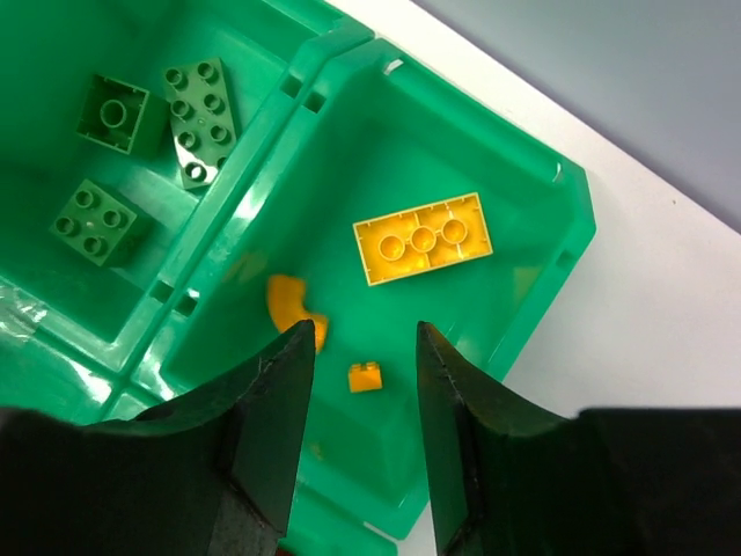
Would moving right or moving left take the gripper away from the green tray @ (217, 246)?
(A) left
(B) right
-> (B)
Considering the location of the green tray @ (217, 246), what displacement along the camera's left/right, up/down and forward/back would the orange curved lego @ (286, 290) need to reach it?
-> Left by 0.012 meters; up by 0.018 meters; back by 0.068 meters
